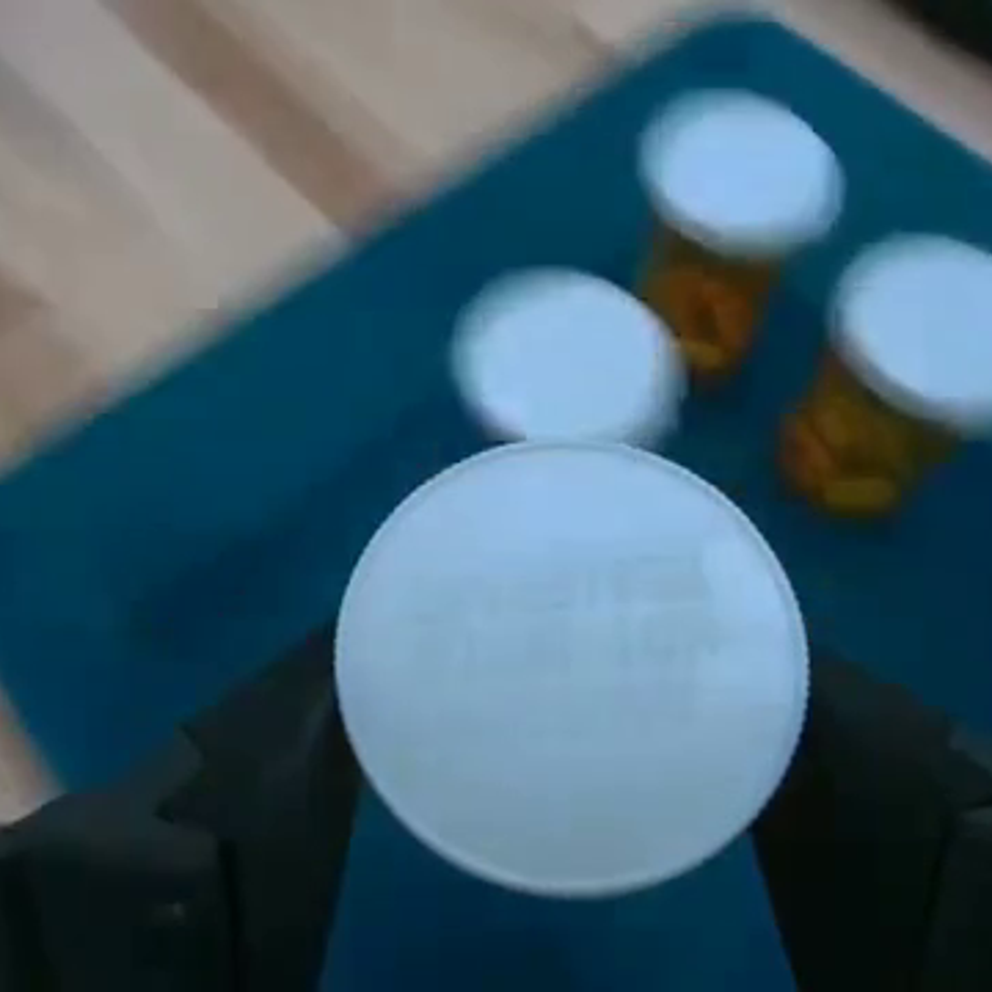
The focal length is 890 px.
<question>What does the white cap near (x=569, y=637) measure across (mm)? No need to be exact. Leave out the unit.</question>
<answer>44</answer>
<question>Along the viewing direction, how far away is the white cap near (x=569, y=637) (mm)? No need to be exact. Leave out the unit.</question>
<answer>85</answer>
